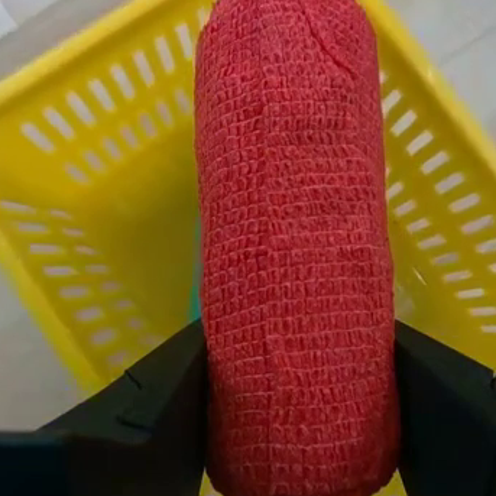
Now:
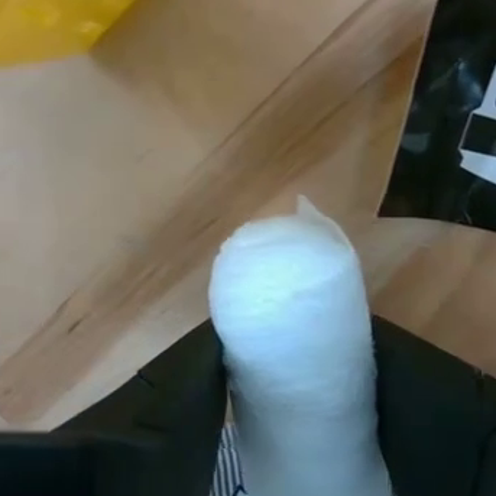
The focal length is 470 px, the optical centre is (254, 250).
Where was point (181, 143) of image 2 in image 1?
out of view
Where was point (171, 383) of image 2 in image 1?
on the gripper
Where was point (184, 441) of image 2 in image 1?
on the gripper
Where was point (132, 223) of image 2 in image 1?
out of view
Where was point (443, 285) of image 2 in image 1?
out of view
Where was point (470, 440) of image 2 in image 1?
on the gripper
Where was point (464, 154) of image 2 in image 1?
out of view
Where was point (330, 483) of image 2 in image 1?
out of view
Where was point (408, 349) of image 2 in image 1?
on the gripper
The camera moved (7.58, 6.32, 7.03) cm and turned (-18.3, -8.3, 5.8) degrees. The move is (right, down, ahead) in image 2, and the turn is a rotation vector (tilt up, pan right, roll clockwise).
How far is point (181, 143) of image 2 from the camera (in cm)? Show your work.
In image 1: out of view, so can't triangulate
Depth by eye ~ 10.5 cm
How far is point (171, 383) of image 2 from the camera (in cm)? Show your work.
In image 1: it moves with the camera, so can't triangulate
Depth by eye ~ 7.1 cm
